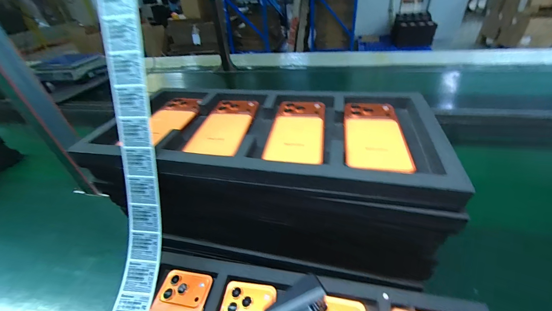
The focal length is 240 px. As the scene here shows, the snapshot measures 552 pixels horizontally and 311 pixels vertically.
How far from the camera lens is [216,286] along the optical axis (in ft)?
1.180

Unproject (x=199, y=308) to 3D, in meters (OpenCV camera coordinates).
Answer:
(-0.110, 0.220, 0.343)

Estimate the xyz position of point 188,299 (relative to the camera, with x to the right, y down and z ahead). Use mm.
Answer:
(-129, 211, 352)

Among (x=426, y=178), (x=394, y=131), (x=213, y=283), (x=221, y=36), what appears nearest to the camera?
(x=426, y=178)

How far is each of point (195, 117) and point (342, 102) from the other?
0.817ft

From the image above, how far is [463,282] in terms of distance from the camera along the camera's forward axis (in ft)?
4.278

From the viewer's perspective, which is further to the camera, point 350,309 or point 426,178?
point 350,309

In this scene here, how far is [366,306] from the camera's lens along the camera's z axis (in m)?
0.329

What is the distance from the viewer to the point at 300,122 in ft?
1.199

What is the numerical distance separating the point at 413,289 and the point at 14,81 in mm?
740

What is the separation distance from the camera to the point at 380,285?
34.3 cm

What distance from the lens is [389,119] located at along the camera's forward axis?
353mm

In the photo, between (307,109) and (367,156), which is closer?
(367,156)

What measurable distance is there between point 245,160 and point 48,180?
2.367 ft

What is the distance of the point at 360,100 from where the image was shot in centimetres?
39.6

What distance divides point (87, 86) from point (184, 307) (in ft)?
4.628

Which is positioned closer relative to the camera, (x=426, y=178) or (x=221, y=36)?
(x=426, y=178)

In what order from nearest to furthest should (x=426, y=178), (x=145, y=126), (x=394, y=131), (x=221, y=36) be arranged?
(x=426, y=178) < (x=145, y=126) < (x=394, y=131) < (x=221, y=36)

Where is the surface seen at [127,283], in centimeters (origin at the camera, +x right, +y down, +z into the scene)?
(-18.8, 16.1, 30.2)

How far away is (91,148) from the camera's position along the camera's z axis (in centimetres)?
33.5

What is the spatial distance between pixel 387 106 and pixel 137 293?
0.434m

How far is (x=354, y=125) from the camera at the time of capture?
1.132ft

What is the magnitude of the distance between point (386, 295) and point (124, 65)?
1.463 feet
